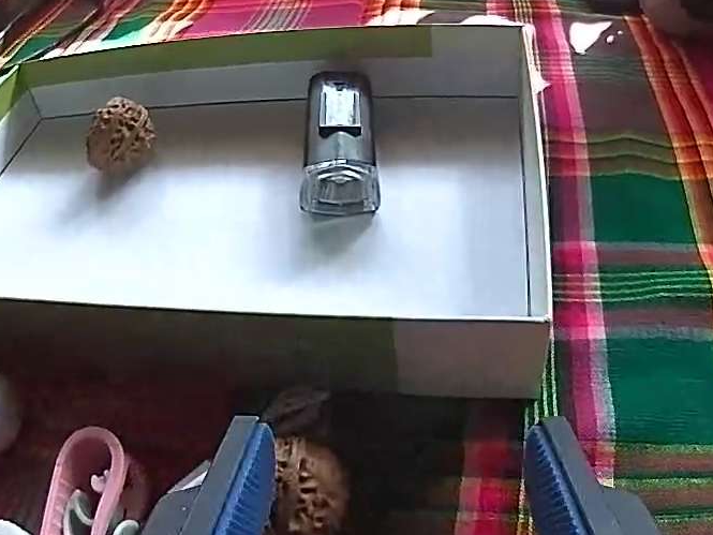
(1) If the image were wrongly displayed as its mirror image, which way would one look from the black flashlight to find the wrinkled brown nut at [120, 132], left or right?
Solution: right
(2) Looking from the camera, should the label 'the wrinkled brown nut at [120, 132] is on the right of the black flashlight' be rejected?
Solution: yes
